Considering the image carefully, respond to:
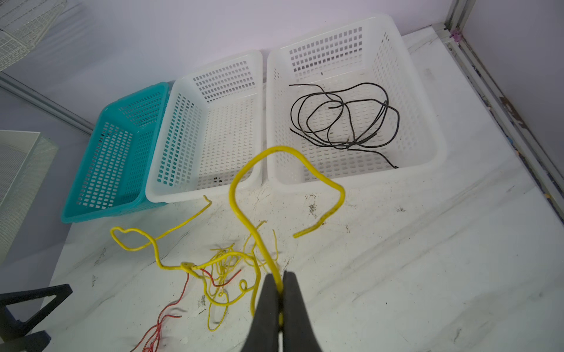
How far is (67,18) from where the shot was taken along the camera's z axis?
1.475 ft

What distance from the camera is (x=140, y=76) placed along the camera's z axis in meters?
0.585

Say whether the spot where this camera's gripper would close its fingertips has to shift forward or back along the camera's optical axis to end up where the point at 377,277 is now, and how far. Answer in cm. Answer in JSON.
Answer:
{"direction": "forward", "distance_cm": 22.9}

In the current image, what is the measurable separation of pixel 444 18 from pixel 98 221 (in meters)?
1.071

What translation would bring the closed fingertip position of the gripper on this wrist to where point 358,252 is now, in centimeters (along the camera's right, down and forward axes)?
(14.0, 8.4, 25.2)

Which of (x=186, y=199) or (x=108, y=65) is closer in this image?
(x=186, y=199)

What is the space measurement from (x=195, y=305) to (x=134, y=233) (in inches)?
10.43

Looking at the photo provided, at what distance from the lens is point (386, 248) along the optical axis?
0.335 metres

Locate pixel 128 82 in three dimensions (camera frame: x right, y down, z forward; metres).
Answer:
(-0.454, -0.249, 0.599)

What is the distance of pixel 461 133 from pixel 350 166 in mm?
206

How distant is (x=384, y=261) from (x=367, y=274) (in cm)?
3.5

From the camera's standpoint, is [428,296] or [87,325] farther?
[87,325]

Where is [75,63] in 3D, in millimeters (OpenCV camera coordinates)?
(-554, -274, 540)

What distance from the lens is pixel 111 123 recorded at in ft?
2.052

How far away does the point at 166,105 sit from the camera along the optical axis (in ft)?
1.727

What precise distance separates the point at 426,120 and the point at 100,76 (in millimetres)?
814

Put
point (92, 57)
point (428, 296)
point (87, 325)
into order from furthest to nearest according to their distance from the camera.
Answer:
1. point (92, 57)
2. point (87, 325)
3. point (428, 296)

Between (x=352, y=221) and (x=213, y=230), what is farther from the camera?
(x=213, y=230)

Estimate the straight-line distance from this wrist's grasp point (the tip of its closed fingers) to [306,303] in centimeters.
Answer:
29.9

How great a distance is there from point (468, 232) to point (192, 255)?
51.6 centimetres

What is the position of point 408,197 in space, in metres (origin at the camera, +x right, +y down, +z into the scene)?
(0.232, 0.045, 0.355)

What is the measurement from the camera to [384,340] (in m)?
0.292

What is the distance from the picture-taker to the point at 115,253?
516 millimetres

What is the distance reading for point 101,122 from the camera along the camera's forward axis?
601 millimetres

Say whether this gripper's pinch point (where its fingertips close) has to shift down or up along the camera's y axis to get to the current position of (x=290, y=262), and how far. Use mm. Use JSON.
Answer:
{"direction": "down", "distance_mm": 113}

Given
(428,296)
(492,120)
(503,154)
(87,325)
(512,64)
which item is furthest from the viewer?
(87,325)

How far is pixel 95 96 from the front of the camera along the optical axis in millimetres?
640
